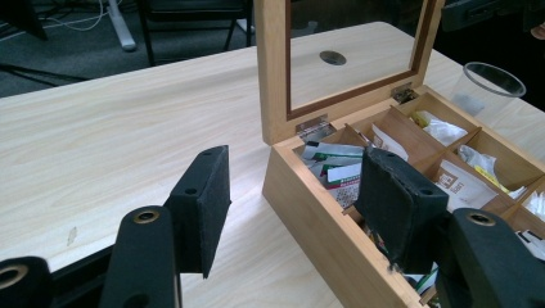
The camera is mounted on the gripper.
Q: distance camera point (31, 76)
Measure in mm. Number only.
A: 1274
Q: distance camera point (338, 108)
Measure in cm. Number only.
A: 26.7
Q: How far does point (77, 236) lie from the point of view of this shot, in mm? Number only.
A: 235
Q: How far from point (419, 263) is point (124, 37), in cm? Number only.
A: 180.1
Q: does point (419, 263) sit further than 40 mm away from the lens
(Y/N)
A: Y
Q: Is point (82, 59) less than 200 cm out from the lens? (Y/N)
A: Y
